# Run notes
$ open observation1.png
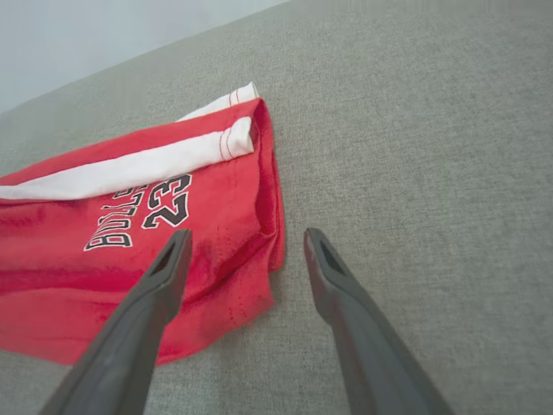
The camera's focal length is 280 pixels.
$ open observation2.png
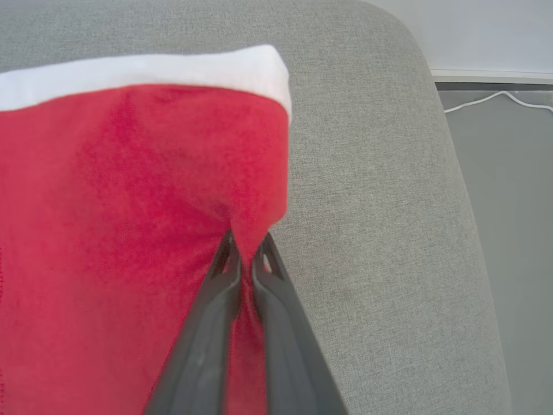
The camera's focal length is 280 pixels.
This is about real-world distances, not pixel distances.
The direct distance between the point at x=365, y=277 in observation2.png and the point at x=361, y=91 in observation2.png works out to 16.1 cm.
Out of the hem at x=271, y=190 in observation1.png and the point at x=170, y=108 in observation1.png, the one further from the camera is the point at x=170, y=108 in observation1.png.
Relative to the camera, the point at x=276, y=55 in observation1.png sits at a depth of 21.9 cm.
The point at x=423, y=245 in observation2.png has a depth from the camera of 23.6 cm.
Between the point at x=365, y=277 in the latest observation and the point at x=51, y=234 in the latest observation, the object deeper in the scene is the point at x=365, y=277 in the latest observation.
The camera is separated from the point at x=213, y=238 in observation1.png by 11.6 cm.
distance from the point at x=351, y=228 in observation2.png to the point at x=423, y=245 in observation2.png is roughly 6.5 cm
